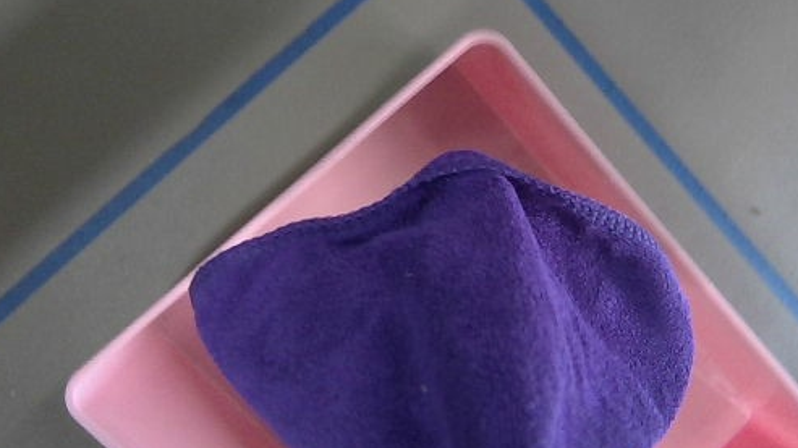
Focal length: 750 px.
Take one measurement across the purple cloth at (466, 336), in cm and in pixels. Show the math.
Actual size ~ 12.4 cm
Opposite edges: (203, 336), (691, 336)
Apparent size = 691 - 203 = 488 px
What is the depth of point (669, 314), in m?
0.187
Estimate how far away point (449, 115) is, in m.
0.392
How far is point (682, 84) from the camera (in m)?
0.407
